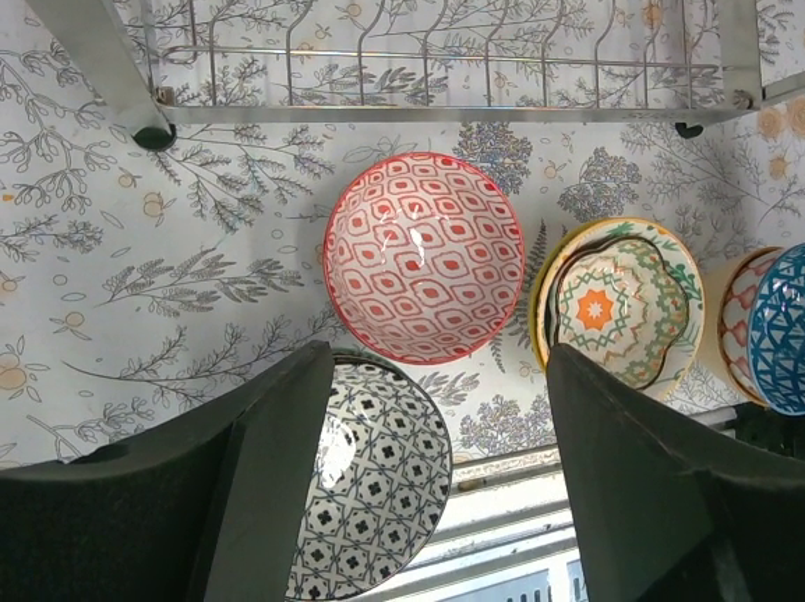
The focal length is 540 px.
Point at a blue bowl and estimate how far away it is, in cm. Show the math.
Location: (804, 322)
Edge pixels: (804, 244), (804, 414)
Apparent size = 414 - 244 = 170 px
Physical size ≈ 11.6 cm
Depth = focal length * physical size / apparent size = 540 * 11.6 / 170 = 36.8 cm
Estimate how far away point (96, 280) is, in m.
0.297
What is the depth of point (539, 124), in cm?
38.6
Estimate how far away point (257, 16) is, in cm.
32.2
